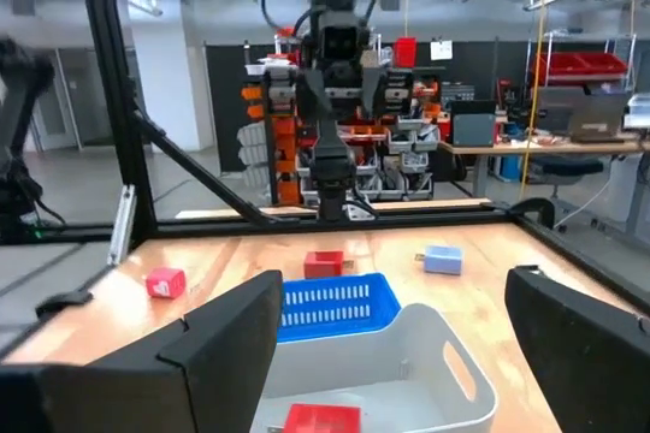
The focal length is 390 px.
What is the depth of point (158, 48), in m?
4.678
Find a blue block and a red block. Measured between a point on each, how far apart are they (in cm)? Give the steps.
Blue block: at (443, 257), depth ≈ 56.0 cm
Red block: at (165, 282), depth ≈ 50.4 cm
Difference across the image ≈ 37.6 cm
Depth difference = 56.0 − 50.4 = 5.6 cm
Total distance = √(difference across the image² + depth difference²) = √(37.6² + 5.6²) = 38.0 cm
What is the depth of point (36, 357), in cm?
40.1
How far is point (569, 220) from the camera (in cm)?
319.4
